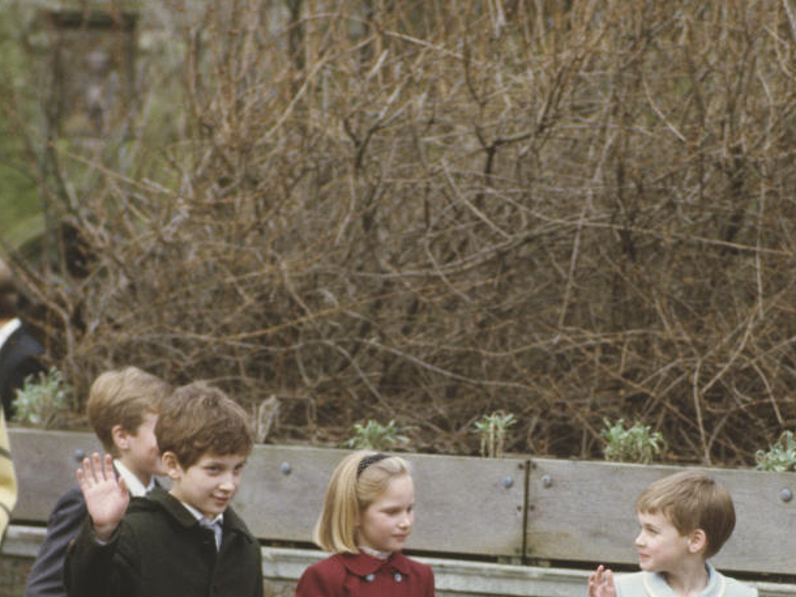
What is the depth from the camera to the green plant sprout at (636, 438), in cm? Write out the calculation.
Edge pixels: (600, 438), (665, 442)
Actual size across the line of sight ≈ 20.6 cm
Size in the image = √((665 - 600)² + (442 - 438)²) = 65 px
Focal length ≈ 4040 px
Distance = focal length × actual size / size in the image = 4040 × 20.6 / 65 = 1280.4 cm
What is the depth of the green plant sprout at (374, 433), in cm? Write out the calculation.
Edge pixels: (347, 440), (411, 443)
Actual size across the line of sight ≈ 21.5 cm
Size in the image = √((411 - 347)² + (443 - 440)²) = 64 px
Distance = focal length × actual size / size in the image = 4040 × 21.5 / 64 = 1357.2 cm
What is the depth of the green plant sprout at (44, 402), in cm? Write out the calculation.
Edge pixels: (52, 368), (52, 429)
Actual size across the line of sight ≈ 22.4 cm
Size in the image = 429 - 368 = 61 px
Distance = focal length × actual size / size in the image = 4040 × 22.4 / 61 = 1483.5 cm
